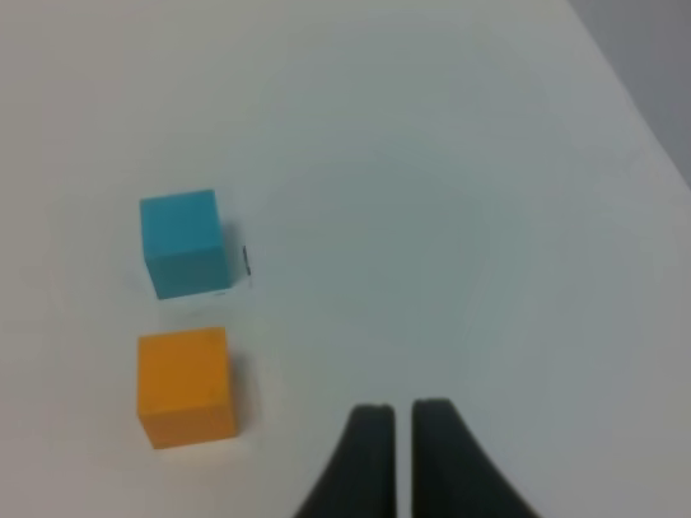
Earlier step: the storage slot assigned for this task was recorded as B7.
> Is the point at <353, 498> in excess of 20 centimetres from the lens?
No.
> In terms of depth, which comes first from the camera: the point at <608, 442> or the point at <628, 40>?
The point at <608, 442>.
> What's the distance between the point at <43, 383> and the blue cube at <186, 242> (centimeters)? Round it.
10 centimetres.
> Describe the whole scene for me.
Two plain cubes, one blue and one orange, sit on the left side of a pale, mostly empty surface. Two dark gripper fingers reach in from the bottom edge, and a greyer area shows past the surface's edge at the upper right.
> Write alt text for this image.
A robot gripper's view of a blue cube and an orange cube on a pale tabletop.
> Please compare the blue cube at <186, 242> and the point at <458, 120> and say which is nearer to the camera.
The blue cube at <186, 242>.
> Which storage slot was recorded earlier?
The recorded storage slot was B7.
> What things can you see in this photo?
A blue cube, an orange cube, a small dark mark and the dark gripper tips are in view on a pale surface.
